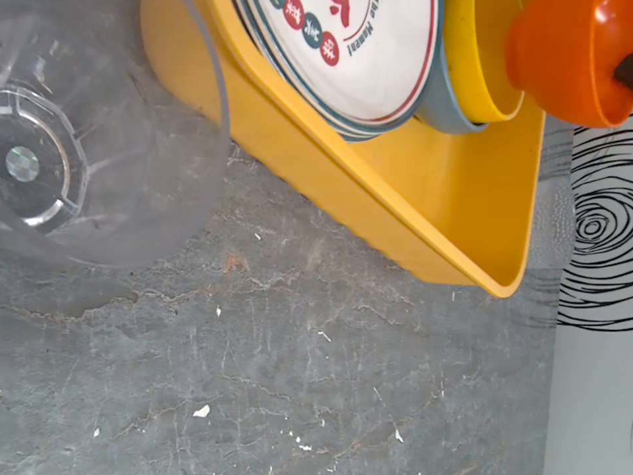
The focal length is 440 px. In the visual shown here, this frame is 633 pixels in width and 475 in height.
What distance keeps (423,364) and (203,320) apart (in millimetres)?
261

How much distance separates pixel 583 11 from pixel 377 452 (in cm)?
30.3

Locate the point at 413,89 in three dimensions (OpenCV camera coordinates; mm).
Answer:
(57, -88, 336)

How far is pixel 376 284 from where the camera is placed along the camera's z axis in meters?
0.381

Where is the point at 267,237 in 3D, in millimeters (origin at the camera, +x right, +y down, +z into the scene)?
(-32, 0, 284)

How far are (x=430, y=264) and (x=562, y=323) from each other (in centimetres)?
55.1

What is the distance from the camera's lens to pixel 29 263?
0.164 metres

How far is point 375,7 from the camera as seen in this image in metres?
0.335

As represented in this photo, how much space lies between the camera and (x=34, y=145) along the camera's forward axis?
0.561ft

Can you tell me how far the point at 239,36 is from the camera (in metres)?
0.173

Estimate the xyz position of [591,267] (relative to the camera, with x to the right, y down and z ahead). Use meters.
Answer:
(0.395, 0.053, 0.816)

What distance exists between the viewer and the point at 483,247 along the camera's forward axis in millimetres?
425

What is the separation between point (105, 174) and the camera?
0.197 m

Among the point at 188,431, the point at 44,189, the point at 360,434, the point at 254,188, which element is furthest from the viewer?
the point at 360,434

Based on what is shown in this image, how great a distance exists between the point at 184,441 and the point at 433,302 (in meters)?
0.295

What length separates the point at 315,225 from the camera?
322 mm

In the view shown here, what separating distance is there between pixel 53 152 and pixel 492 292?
1.001 feet

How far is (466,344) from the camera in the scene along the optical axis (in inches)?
20.12

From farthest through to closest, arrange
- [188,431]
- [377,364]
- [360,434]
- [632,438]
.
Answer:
1. [632,438]
2. [377,364]
3. [360,434]
4. [188,431]

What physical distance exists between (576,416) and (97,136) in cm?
78.3

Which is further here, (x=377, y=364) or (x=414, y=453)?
(x=414, y=453)

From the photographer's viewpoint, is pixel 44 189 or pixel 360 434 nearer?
pixel 44 189

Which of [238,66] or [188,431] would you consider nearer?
[238,66]
